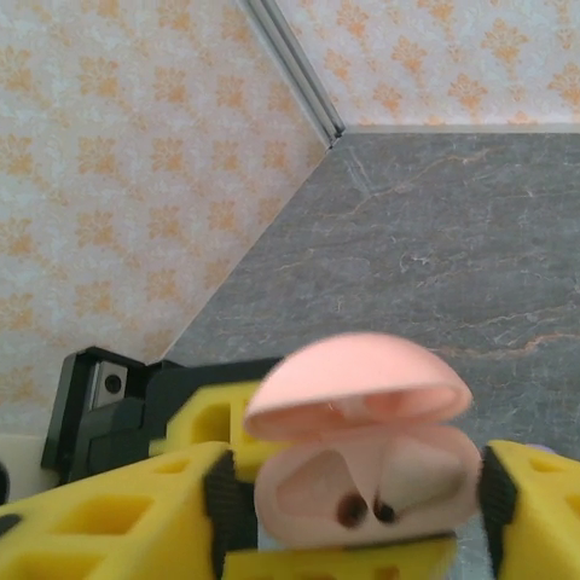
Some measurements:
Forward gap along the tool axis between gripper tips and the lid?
0.2 inches
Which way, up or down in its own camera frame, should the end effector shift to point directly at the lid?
Up
